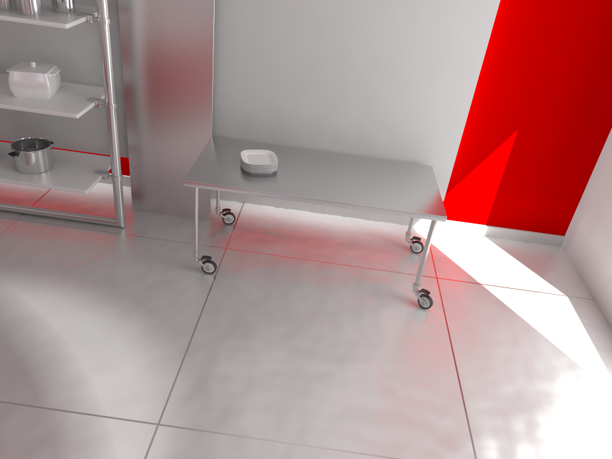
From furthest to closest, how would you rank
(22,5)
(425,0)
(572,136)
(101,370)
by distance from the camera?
(572,136), (425,0), (22,5), (101,370)

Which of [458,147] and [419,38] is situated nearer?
[419,38]

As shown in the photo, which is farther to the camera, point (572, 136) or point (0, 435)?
point (572, 136)

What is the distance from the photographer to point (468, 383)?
290cm

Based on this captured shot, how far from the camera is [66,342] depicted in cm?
284

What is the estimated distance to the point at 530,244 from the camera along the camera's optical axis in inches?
168

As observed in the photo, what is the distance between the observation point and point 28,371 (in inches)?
104

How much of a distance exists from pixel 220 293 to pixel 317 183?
0.92 metres

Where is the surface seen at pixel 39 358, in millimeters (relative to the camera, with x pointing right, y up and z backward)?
(-1371, -662, -2722)

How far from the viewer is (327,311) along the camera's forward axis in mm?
3288

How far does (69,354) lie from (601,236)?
138 inches

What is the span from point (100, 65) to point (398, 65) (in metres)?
1.98

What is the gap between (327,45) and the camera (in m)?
3.37

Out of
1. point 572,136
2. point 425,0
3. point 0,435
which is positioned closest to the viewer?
point 0,435

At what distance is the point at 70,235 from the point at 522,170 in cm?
332

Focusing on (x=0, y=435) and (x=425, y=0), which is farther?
(x=425, y=0)

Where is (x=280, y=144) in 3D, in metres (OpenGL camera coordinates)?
(-0.18, 0.60, -3.74)

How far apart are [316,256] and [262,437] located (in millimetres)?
1554

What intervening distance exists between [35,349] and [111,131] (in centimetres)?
143

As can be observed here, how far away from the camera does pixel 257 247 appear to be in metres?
3.81

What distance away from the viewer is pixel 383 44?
10.9ft

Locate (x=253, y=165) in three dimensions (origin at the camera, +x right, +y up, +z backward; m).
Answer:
(-0.32, 0.39, -3.25)

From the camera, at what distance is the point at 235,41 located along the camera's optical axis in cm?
340
